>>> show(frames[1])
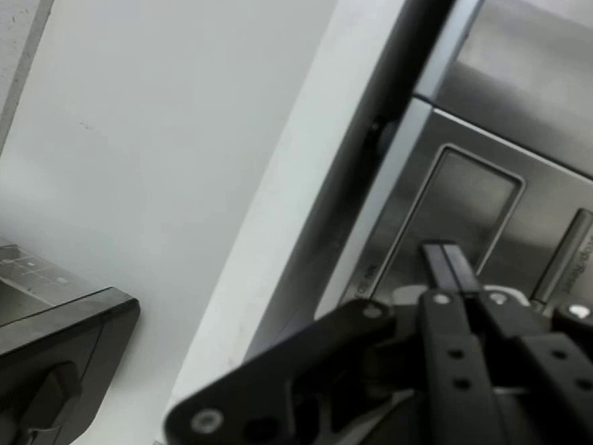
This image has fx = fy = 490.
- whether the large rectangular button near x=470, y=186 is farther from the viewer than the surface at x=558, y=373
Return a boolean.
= true
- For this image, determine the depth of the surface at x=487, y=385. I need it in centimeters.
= 8.4
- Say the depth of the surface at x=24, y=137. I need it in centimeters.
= 59.3
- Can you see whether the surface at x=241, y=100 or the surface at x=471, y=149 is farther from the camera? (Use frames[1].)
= surface at x=241, y=100
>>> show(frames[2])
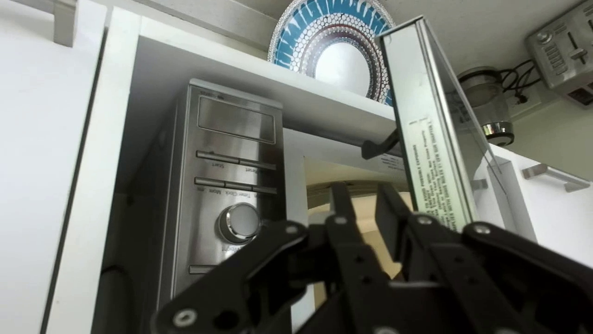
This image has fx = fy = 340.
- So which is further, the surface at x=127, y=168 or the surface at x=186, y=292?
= surface at x=127, y=168
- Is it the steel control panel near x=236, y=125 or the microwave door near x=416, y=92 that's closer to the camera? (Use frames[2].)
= microwave door
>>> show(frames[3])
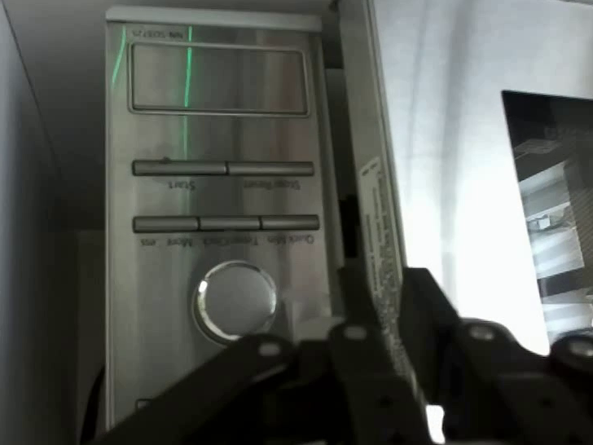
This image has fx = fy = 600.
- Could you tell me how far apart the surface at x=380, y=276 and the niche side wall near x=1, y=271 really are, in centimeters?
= 15.0
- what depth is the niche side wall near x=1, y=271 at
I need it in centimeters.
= 23.4
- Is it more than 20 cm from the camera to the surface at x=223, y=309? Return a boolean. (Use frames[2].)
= false
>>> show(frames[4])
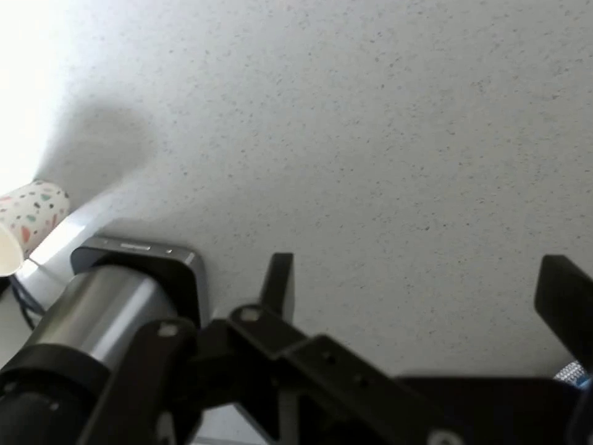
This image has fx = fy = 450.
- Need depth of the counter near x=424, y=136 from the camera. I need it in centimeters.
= 48.3
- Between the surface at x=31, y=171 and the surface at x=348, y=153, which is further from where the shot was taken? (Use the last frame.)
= surface at x=31, y=171
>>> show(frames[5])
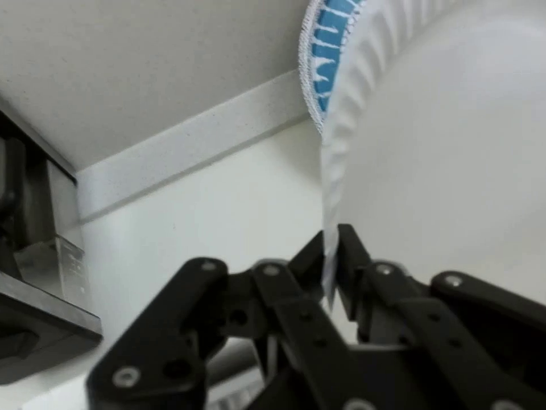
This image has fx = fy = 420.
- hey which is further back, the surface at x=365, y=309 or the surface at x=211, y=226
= surface at x=211, y=226
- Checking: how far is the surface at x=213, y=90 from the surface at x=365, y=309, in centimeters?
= 67.2
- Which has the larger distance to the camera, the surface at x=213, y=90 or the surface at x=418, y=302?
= surface at x=213, y=90
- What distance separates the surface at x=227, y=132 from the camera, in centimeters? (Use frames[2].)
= 27.8
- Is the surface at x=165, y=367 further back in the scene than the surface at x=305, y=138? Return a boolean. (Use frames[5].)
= false
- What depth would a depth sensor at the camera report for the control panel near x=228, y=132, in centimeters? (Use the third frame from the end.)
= 22.9
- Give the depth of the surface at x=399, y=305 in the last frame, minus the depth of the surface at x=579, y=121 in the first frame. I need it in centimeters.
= -4.7
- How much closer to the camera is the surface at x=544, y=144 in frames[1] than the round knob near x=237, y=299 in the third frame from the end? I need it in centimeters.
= 4.6
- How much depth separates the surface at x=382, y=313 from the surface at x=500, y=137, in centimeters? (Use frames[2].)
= 97.1
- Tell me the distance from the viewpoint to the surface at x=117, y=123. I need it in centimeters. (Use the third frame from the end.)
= 22.0
